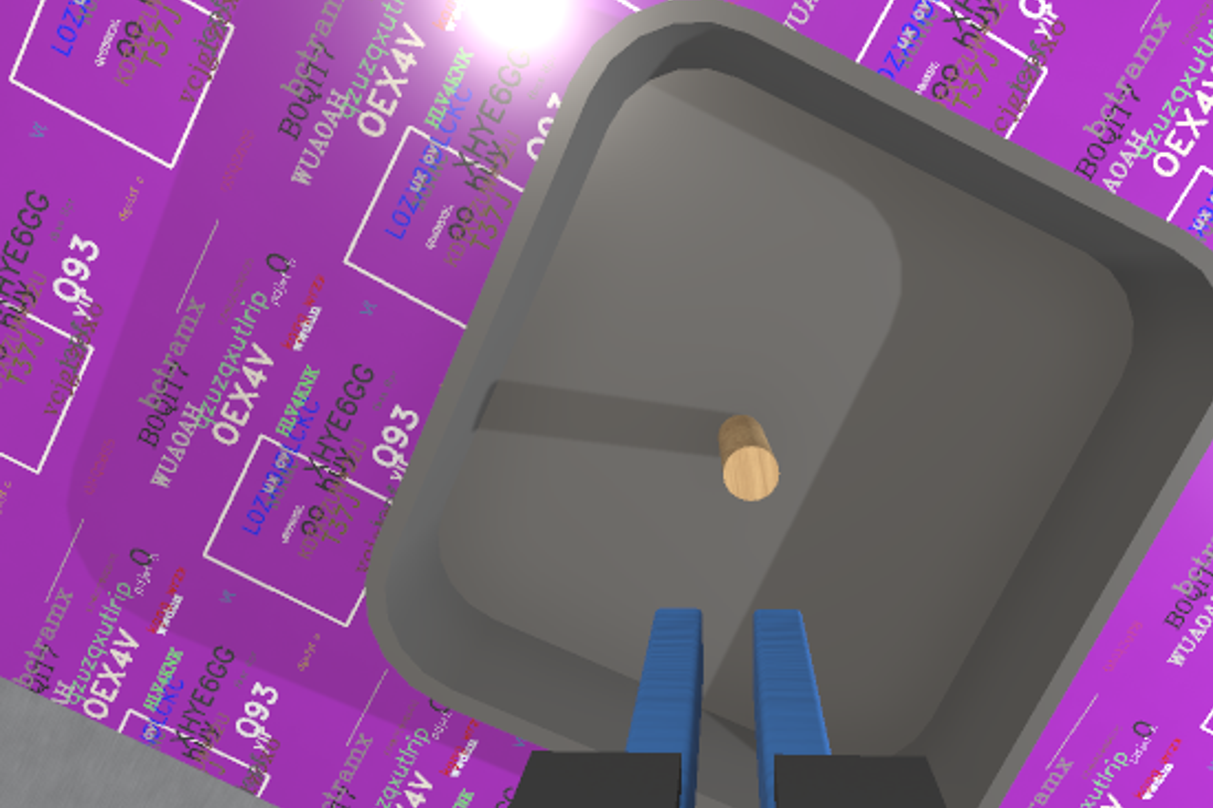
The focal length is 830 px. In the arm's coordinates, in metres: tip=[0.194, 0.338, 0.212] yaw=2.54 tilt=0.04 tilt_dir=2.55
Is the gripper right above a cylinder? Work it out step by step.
Cylinder: at (746, 458)
Where the gripper would land: (708, 436)
Error right in the image: about 0.014 m
Error up in the image: about 0.006 m (measured parallel to the ground, though from here the point appears below the landing spot)
Image right, in the arm's axes = (cos(yaw), sin(yaw)) = (cos(2.54), sin(2.54)) = (-0.824, 0.566)
Image up, in the arm's axes = (-sin(yaw), cos(yaw)) = (-0.566, -0.824)
Move = error right * image right + error up * image up = 0.014 * (-0.824, 0.566) + 0.006 * (-0.566, -0.824) = (-0.015, 0.003) m
Goal = tip + move = (0.194, 0.338) + (-0.015, 0.003) = (0.179, 0.341) m
Distance to move = sqrt((-0.015)^2 + 0.003^2) = 0.015 m
Lined up (within 0.02 m)? 0.015 < 0.02, so yes
